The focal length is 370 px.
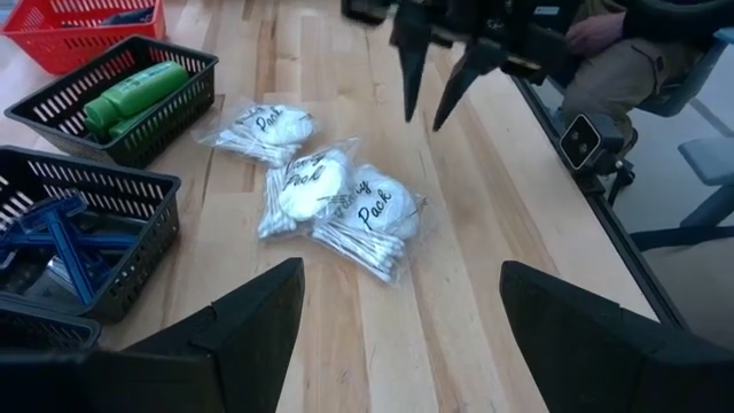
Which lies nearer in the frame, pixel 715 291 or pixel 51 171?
pixel 51 171

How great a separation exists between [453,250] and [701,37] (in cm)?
114.6

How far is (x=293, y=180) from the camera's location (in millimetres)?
316

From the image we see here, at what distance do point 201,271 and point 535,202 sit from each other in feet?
0.992

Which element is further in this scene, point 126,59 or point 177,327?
point 126,59

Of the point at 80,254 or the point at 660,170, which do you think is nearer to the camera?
the point at 80,254

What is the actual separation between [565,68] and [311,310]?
121.3cm

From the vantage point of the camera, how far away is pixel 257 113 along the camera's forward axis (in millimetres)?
376

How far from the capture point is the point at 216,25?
528 millimetres

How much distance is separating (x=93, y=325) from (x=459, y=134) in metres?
0.357

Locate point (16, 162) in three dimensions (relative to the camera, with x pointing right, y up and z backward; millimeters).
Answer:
(-280, 38, -291)

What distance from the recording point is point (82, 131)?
1.201 feet

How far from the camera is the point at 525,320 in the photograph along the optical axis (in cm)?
9.3

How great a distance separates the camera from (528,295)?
91 mm

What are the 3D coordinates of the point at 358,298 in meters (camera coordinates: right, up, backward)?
(-0.009, -0.068, -0.284)

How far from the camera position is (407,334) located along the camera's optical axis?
0.883 ft

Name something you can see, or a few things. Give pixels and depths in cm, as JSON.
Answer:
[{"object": "packs", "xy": [327, 201], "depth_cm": 29.2}, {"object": "green packet", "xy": [135, 94], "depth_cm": 34.7}]

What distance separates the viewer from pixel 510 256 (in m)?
0.314
